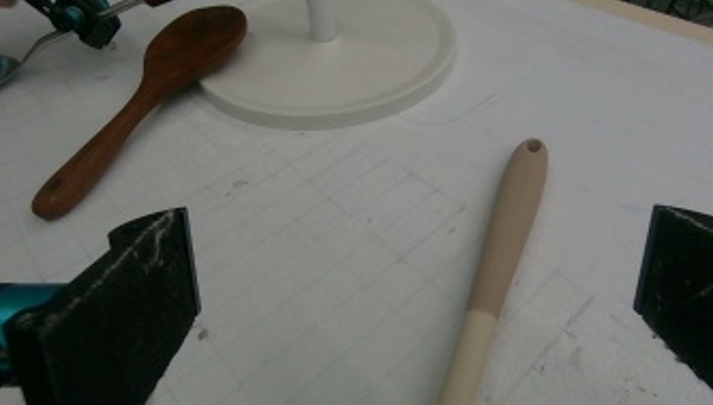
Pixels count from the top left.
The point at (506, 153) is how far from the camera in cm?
Approximately 28.2 cm.
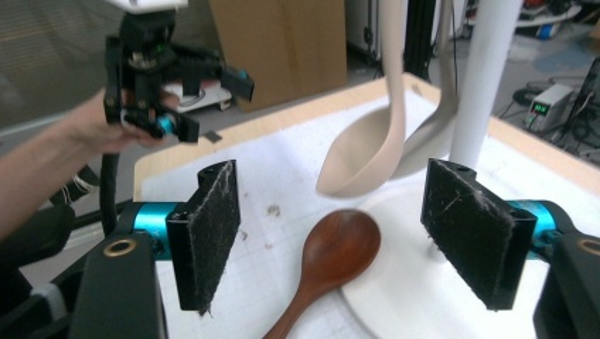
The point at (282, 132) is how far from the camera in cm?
Approximately 54.0 cm.
